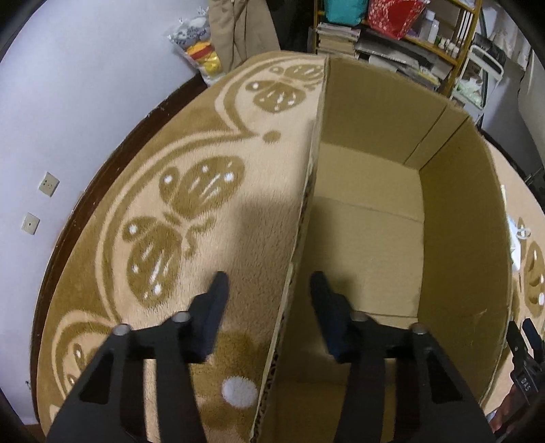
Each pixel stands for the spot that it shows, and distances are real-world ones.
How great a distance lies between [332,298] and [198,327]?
5.9cm

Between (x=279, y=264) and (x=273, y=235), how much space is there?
0.096ft

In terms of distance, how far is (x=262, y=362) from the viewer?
15.7cm

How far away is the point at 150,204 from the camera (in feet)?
0.764

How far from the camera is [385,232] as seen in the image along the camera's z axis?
0.186m

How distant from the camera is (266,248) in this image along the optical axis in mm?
198

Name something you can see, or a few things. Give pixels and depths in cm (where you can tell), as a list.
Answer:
- empty cardboard box (374, 211): 19.3 cm
- purple wall (51, 102)

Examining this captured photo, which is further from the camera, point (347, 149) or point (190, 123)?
point (190, 123)

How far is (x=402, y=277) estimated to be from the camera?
171mm

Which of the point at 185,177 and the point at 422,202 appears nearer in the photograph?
the point at 422,202

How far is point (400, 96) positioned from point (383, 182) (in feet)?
0.322

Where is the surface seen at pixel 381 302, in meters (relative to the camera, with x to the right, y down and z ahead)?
(0.103, 0.073, 0.165)

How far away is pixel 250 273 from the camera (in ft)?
0.623

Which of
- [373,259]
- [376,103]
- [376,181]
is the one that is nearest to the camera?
[376,103]

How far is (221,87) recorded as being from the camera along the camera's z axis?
0.327 metres

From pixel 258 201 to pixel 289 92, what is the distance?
0.206 metres

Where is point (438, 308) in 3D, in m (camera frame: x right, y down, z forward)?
(0.148, 0.076, 0.128)

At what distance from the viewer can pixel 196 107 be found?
305 mm
